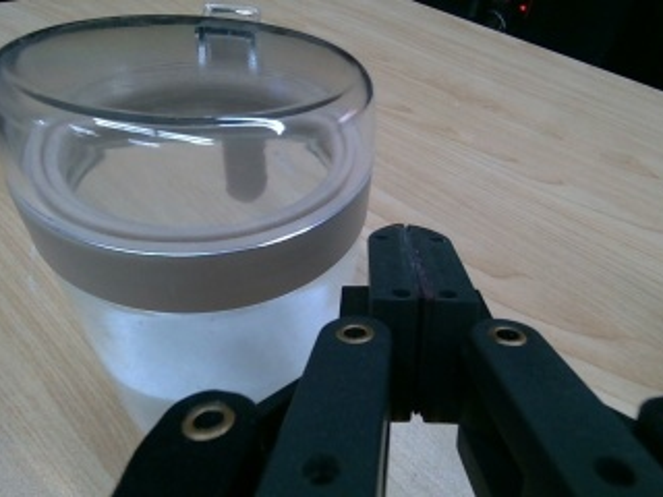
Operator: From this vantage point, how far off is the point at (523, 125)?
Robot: Roughly 32.3 centimetres from the viewpoint.
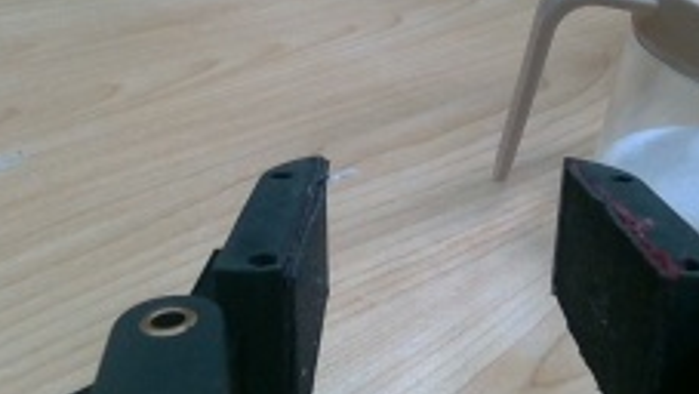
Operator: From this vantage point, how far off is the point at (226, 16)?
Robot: Roughly 37.5 centimetres from the viewpoint.
